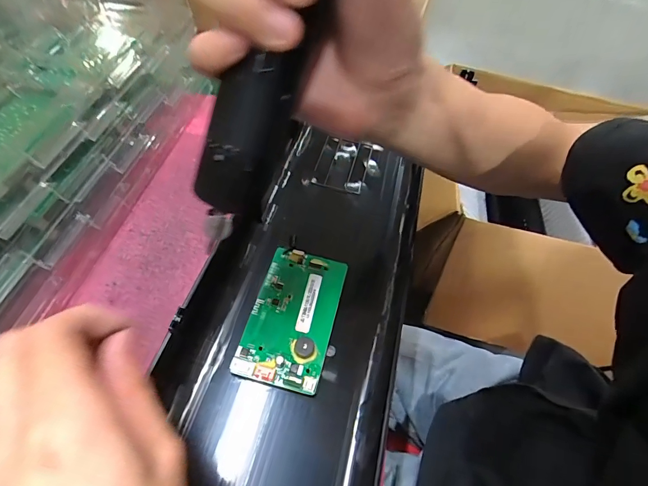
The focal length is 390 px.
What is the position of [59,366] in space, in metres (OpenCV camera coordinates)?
(-0.094, 0.044, 0.137)

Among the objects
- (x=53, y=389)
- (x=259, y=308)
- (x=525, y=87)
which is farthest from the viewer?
(x=525, y=87)

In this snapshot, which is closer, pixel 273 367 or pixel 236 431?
pixel 273 367

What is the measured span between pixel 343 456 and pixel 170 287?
193mm

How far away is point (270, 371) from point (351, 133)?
0.162m

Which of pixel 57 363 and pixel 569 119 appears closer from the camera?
pixel 57 363

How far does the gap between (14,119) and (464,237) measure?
0.653 meters

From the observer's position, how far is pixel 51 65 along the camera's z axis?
1.108ft

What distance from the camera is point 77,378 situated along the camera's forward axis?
0.134 metres

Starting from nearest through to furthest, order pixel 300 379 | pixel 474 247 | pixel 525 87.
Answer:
pixel 300 379 → pixel 474 247 → pixel 525 87

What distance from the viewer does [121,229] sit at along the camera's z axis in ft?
1.084

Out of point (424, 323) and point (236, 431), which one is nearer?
point (236, 431)

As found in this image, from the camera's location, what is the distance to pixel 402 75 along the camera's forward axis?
180 mm

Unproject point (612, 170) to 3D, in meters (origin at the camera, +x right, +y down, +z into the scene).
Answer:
(0.204, -0.051, 0.272)

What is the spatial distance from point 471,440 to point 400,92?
394mm

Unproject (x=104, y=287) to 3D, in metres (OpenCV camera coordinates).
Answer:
(-0.169, 0.034, 0.298)

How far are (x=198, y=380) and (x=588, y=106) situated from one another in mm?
1166

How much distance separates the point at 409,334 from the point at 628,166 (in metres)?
0.374

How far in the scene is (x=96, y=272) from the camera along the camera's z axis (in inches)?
11.86

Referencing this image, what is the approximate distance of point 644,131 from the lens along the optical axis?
277 mm

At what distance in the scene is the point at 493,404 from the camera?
42.6 centimetres

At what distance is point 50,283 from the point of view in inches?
11.15

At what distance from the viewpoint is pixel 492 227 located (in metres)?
0.689
